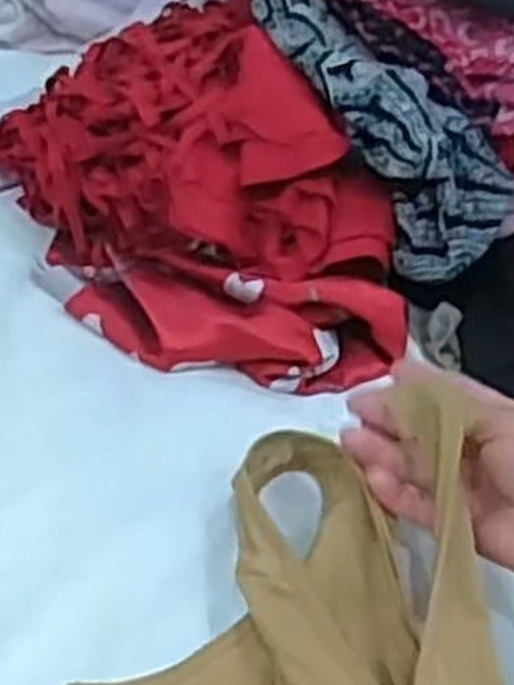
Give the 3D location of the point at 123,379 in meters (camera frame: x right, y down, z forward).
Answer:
(-0.077, 0.023, 0.605)

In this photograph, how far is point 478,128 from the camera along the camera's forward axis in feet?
2.067

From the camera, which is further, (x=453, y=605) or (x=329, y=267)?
(x=329, y=267)

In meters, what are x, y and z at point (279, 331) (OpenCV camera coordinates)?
(0.013, -0.006, 0.590)

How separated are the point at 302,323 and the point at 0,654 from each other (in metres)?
0.246

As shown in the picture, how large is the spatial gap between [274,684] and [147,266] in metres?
0.301

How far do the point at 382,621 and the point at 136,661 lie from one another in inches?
4.55

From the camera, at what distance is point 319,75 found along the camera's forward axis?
0.627 metres

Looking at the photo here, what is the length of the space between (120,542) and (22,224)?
26.4 centimetres

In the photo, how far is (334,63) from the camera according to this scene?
625 millimetres

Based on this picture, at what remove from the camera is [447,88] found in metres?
0.650

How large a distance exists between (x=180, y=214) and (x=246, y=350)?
0.094 meters

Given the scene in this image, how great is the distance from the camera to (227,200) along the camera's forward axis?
630mm

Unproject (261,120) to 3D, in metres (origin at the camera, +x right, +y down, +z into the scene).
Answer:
(0.004, -0.130, 0.629)

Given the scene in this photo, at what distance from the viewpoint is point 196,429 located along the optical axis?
0.576 metres

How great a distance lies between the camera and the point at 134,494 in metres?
0.536

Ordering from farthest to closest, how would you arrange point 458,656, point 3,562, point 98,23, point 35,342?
point 98,23 → point 35,342 → point 3,562 → point 458,656

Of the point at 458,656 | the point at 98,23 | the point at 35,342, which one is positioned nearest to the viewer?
the point at 458,656

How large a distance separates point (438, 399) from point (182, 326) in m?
0.188

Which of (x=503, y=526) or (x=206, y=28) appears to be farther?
(x=206, y=28)

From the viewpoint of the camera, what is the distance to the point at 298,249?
628 millimetres

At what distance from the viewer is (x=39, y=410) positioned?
57.6 centimetres

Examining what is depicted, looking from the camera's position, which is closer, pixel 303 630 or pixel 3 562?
pixel 303 630
